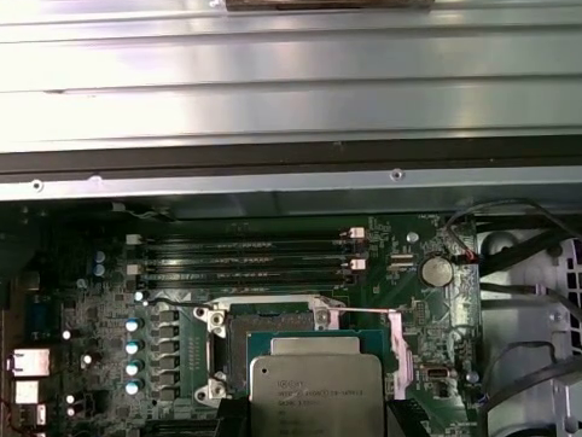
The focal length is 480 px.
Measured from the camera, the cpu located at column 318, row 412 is 14.9 centimeters away.
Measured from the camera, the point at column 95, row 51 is 36.7 centimeters away.
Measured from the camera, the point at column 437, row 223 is 32.8 centimeters away.
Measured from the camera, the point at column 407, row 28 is 36.5 centimeters away.
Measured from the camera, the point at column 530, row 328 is 33.2 centimeters away.
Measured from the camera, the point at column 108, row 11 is 37.1 centimeters away.
